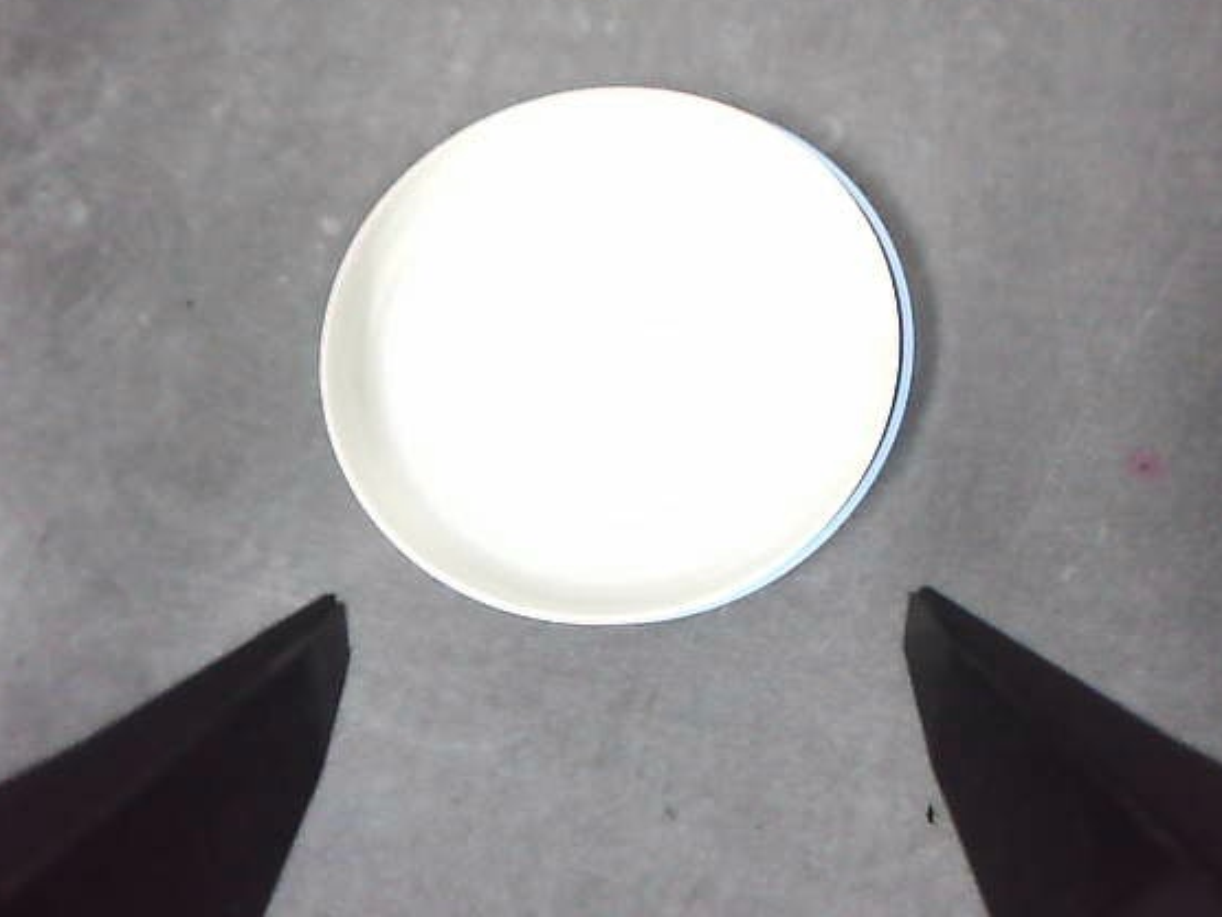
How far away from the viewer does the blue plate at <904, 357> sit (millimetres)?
337 millimetres.

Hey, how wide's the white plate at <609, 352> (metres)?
0.223 metres.

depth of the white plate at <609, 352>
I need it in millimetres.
375 millimetres.

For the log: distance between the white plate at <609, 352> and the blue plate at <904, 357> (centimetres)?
10.8 centimetres.

